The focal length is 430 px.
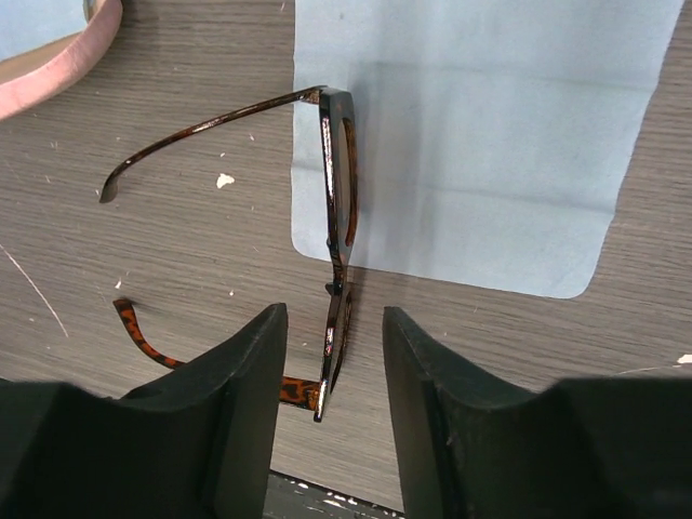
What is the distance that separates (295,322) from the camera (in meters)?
0.231

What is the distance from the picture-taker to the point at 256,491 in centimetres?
9.4

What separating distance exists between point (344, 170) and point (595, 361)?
143 mm

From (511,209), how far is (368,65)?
0.084 metres

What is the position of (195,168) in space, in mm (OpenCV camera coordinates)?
(-73, -49, 213)

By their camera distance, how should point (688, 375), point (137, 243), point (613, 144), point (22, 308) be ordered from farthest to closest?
point (22, 308) > point (137, 243) > point (688, 375) > point (613, 144)

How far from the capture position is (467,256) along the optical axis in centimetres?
19.0

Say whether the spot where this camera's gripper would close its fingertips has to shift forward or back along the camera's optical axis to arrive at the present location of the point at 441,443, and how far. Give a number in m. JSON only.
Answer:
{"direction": "back", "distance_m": 0.086}

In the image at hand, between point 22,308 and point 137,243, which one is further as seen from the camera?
point 22,308

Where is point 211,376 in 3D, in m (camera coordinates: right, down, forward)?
(-0.026, 0.022, 0.084)

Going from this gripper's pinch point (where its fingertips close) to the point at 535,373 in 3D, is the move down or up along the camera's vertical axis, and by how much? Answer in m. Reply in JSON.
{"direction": "down", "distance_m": 0.034}

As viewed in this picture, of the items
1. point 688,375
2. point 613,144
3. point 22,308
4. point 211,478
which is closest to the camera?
point 211,478

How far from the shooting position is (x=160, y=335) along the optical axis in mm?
266

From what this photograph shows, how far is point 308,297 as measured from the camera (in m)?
0.223

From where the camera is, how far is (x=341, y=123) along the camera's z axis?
0.154 m

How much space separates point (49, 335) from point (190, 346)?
0.120 meters

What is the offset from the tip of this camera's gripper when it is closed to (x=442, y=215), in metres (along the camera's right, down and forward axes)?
(0.047, -0.039, 0.037)

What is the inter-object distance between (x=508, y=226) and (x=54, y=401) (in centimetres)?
17.7

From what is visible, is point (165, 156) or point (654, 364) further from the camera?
point (165, 156)

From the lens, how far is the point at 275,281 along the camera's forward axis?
22.6 cm

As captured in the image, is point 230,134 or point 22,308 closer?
point 230,134

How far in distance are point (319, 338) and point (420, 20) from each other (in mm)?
157

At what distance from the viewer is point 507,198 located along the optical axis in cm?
17.6

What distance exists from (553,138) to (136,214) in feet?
0.688

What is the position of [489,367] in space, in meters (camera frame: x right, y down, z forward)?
(0.073, 0.051, 0.208)

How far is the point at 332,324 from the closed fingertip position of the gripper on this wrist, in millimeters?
26

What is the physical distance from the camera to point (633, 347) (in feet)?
0.605
